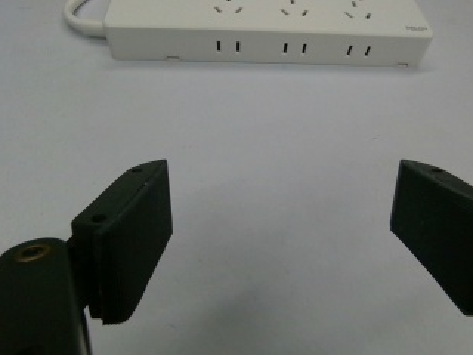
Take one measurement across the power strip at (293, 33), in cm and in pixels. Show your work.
True size ≈ 20.9 cm
Endpoints: (105, 33), (430, 33)
Apparent size = 430 - 105 = 325 px
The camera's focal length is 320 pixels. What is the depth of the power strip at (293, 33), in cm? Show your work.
Depth = focal length · true size / apparent size = 320 · 20.9 / 325 = 20.6 cm
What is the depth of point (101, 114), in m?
0.18
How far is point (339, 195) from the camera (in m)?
0.17
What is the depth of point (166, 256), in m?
0.14
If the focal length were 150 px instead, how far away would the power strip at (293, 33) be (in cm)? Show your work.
Depth = focal length · true size / apparent size = 150 · 20.9 / 325 = 9.6 cm
